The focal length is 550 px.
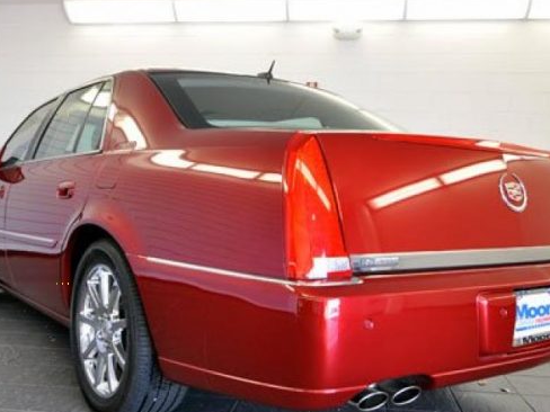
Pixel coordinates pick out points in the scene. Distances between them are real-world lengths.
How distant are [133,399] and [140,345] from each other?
0.22 metres

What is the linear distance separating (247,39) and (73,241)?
499 cm

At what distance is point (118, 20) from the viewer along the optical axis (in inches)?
270

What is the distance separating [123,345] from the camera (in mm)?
2001

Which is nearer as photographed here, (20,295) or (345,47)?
(20,295)

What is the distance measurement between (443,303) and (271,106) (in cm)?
118

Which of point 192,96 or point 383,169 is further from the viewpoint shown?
point 192,96

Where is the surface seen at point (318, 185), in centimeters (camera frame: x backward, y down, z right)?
(-143, -5, 11)

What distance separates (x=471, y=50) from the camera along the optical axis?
6.47 metres

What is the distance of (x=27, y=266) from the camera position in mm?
2790

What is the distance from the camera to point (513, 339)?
5.03ft

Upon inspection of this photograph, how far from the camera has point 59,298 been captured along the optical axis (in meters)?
2.48

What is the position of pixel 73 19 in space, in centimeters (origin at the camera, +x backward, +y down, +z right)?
(-689, -230, -249)

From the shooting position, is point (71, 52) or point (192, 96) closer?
point (192, 96)

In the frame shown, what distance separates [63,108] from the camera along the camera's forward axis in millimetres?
2920

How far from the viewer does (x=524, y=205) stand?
1736mm

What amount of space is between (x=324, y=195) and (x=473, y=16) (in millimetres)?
5784

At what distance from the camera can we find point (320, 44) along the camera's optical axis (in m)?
6.66

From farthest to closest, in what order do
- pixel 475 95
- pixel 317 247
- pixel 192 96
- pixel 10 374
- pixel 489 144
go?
pixel 475 95, pixel 10 374, pixel 192 96, pixel 489 144, pixel 317 247

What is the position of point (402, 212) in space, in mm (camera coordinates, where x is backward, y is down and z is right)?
(-1497, 18, 351)

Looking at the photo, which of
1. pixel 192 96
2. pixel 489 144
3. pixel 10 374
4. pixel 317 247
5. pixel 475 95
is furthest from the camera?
pixel 475 95

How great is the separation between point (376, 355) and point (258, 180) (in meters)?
0.55

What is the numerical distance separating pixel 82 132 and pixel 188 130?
886 millimetres
